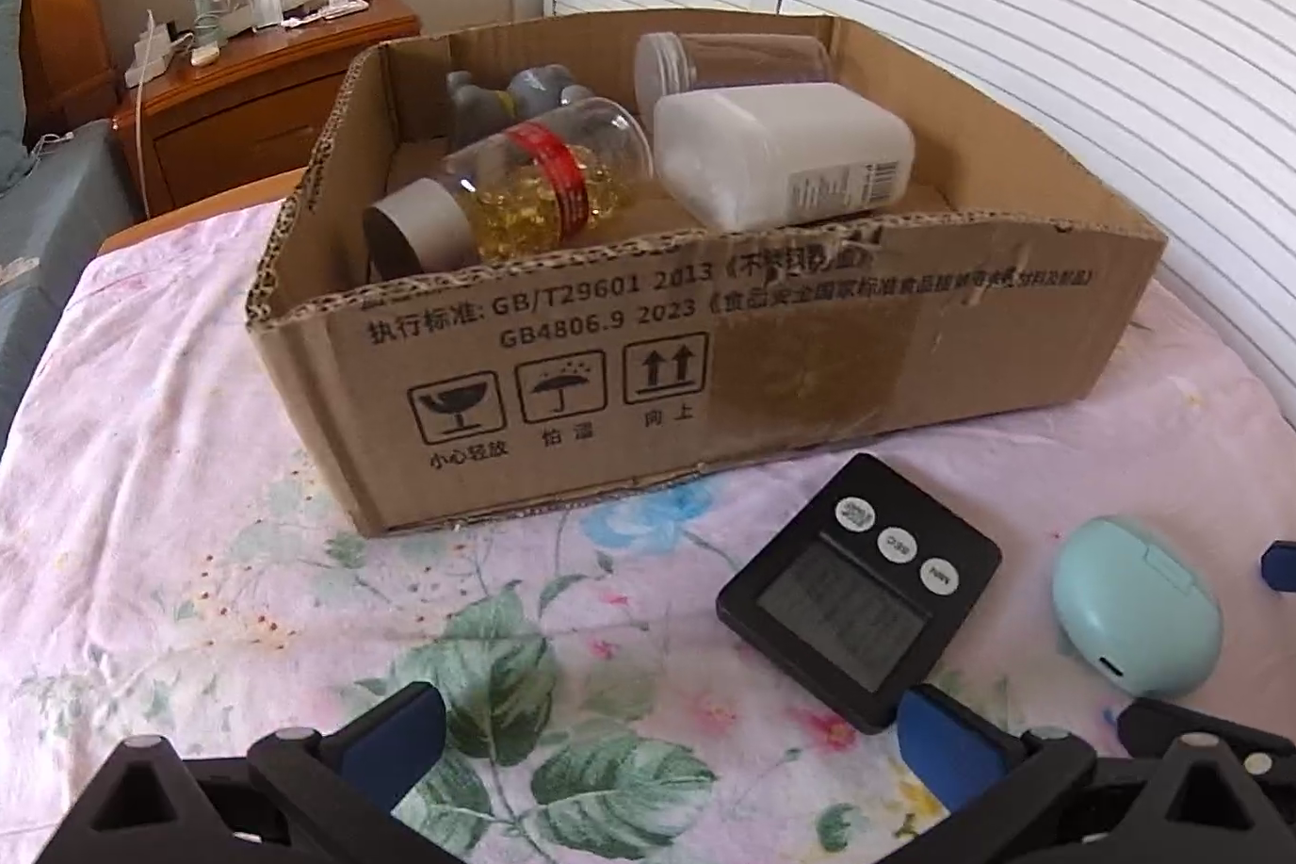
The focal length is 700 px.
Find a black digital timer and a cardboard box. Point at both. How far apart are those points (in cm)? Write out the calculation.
Black digital timer: at (860, 588), depth ≈ 17.0 cm
Cardboard box: at (680, 361), depth ≈ 15.9 cm
Offset in the image plane ≈ 7.0 cm
Depth offset = 17.0 - 15.9 = 1.1 cm
Straight-line distance = sqrt(offset in the image plane^2 + depth offset^2) = sqrt(7.0^2 + 1.1^2) = 7.1 cm
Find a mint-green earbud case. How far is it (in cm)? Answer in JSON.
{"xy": [1138, 607], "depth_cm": 15.6}
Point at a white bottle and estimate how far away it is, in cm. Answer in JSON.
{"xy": [785, 151], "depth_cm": 21.3}
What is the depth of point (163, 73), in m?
0.696
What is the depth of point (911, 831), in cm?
14.1
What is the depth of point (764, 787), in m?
0.148
